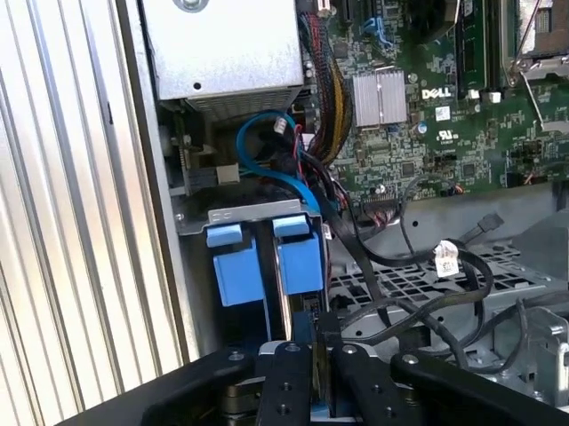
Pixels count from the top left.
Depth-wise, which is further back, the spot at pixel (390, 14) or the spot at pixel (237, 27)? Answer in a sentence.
It would be the spot at pixel (390, 14).
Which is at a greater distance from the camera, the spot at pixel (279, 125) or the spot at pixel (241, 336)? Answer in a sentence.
The farther one is the spot at pixel (241, 336).
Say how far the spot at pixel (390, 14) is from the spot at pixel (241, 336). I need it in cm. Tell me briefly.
28.6 centimeters or so.
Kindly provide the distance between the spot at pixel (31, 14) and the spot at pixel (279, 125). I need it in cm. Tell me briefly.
Straight line: 23.6 centimeters.
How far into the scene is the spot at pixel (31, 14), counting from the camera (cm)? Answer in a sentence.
The spot at pixel (31, 14) sits about 28.2 centimeters away.
